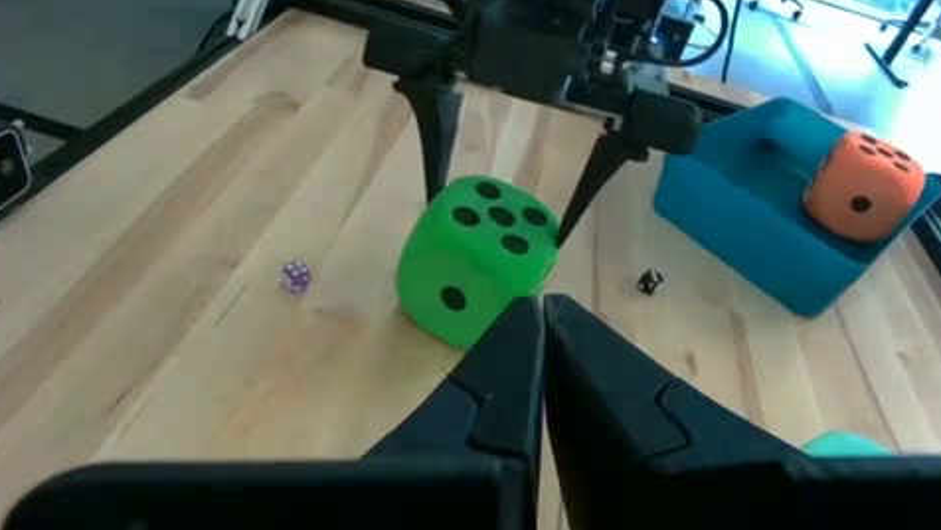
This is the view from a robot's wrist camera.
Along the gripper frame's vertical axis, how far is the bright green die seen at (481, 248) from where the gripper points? down: 83 millimeters
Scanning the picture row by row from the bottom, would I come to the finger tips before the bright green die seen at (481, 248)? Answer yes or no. yes
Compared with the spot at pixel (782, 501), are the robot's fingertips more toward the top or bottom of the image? top
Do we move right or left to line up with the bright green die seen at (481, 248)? left
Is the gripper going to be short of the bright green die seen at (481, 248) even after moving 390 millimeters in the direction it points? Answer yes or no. no
